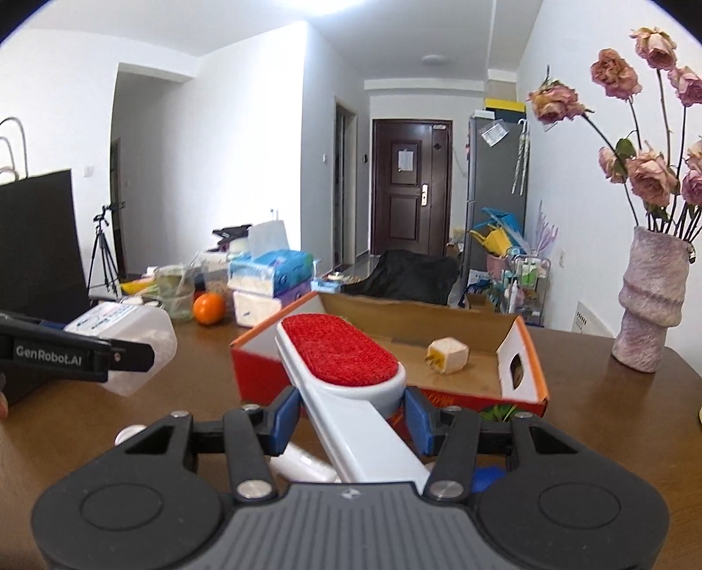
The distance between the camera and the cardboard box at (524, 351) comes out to 36 cm.
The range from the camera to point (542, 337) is 54 cm.
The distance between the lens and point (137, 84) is 263 cm.
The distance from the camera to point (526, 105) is 223 cm.
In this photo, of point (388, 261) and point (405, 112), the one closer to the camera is point (388, 261).
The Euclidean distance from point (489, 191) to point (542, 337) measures 257 cm.
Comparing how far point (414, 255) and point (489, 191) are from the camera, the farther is point (489, 191).
